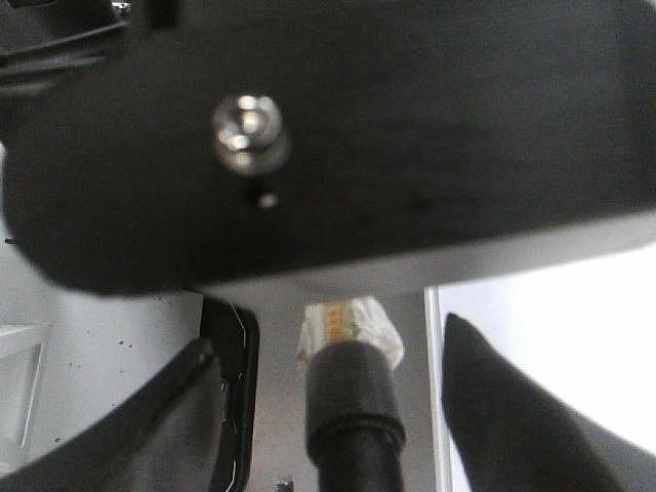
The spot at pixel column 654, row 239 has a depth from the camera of 3.0 inches.
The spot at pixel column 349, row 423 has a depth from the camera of 3.8 inches.
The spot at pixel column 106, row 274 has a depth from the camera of 2.4 inches.
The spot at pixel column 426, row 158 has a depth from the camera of 2.4 inches.
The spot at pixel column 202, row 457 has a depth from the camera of 3.7 inches.
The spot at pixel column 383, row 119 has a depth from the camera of 2.4 inches.
